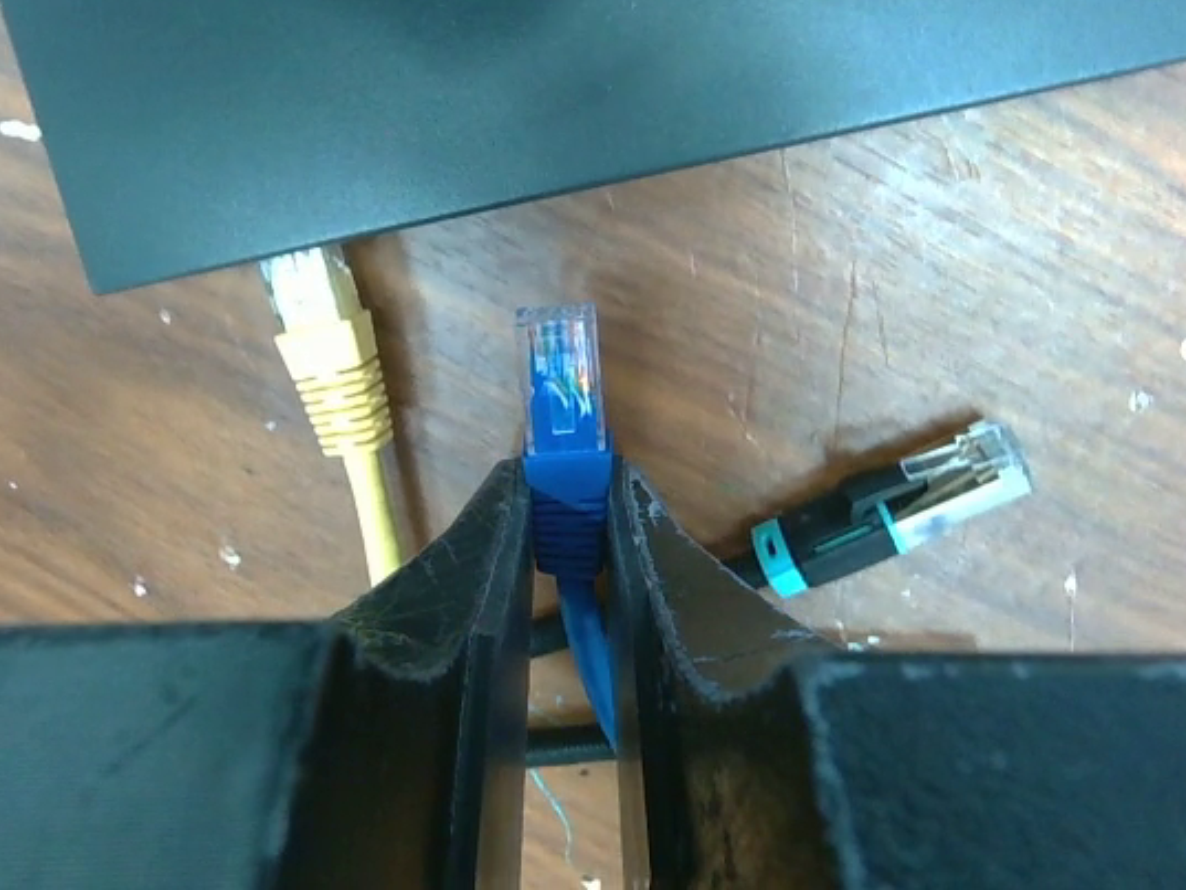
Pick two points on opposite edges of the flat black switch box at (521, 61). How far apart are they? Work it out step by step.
Real size ~ 15.4 cm
Edges: (18, 61), (1180, 61)
Apparent size = 1180 - 18 = 1162 px
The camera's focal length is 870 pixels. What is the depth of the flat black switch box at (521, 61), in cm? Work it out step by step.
Distance = focal length * real size / apparent size = 870 * 15.4 / 1162 = 11.5 cm
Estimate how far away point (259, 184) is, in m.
0.122
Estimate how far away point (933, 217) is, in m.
0.135
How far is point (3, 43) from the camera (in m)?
0.148
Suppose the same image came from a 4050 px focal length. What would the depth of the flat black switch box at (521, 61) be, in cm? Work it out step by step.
Distance = focal length * real size / apparent size = 4050 * 15.4 / 1162 = 53.7 cm
